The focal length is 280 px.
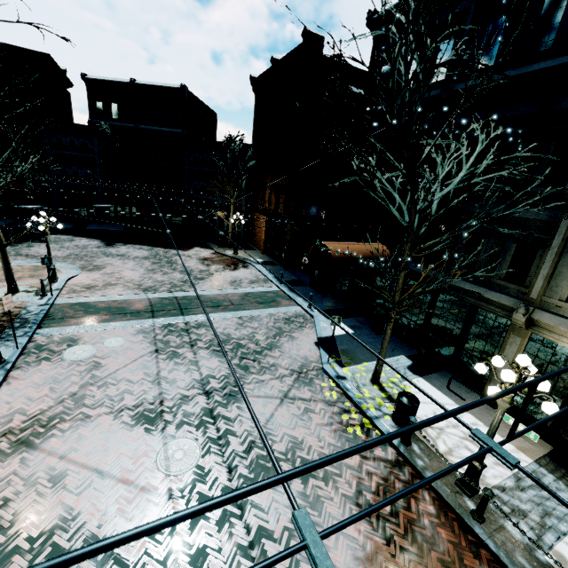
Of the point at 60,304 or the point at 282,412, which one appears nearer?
the point at 282,412

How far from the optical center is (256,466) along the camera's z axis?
6867 millimetres

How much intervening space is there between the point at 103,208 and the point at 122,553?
3355cm

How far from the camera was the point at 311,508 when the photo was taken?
609 cm

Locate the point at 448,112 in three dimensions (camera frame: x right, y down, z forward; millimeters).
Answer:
(6277, -6548, 10828)

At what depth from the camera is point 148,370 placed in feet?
31.8

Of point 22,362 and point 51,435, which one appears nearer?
point 51,435

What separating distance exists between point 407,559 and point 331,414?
3666 mm

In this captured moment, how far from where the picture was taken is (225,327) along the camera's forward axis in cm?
1314

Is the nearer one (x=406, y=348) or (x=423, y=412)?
(x=423, y=412)

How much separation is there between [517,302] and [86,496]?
12.4m

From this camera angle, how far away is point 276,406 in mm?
8773

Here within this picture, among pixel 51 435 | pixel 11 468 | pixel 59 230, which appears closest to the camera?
pixel 11 468

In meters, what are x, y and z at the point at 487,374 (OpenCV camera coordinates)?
(7.30, 3.26, 10.18)

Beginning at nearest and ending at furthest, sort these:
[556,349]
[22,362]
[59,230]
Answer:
[556,349] → [22,362] → [59,230]

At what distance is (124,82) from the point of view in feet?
91.5

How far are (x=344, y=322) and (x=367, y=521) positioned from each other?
30.6ft

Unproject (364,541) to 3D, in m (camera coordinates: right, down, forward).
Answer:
(1.59, 5.11, 5.62)

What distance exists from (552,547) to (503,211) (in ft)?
28.5

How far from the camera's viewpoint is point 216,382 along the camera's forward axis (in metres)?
9.49

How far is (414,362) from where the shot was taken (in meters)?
11.8

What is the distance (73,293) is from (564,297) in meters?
19.9

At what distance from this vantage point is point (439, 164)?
849 centimetres
